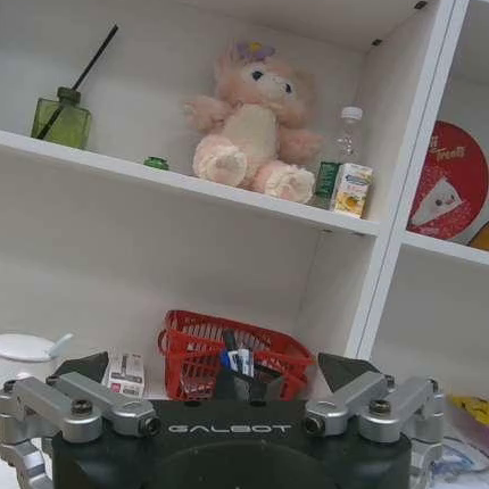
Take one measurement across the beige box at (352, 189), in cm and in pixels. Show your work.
True size ~ 4.5 cm
Opposite edges: (336, 185), (367, 193)
Size in the image = sqrt((367 - 336)**2 + (193 - 185)**2) = 32 px
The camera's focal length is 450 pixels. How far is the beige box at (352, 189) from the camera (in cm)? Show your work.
Distance from the camera = focal length * true size / size in the image = 450 * 4.5 / 32 = 63.3 cm
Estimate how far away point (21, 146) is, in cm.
54.4
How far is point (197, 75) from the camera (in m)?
0.787
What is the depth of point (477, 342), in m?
0.877
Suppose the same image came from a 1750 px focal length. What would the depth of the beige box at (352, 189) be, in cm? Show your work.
Distance from the camera = focal length * true size / size in the image = 1750 * 4.5 / 32 = 246.1 cm
